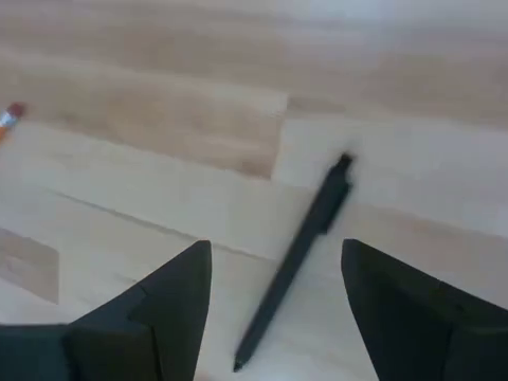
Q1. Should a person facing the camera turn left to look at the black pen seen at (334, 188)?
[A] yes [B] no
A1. [A]

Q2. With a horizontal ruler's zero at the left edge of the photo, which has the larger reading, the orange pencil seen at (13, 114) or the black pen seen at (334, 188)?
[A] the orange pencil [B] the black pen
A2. [B]

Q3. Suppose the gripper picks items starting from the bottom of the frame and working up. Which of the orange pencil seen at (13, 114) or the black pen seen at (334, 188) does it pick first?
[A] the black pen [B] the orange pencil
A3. [A]

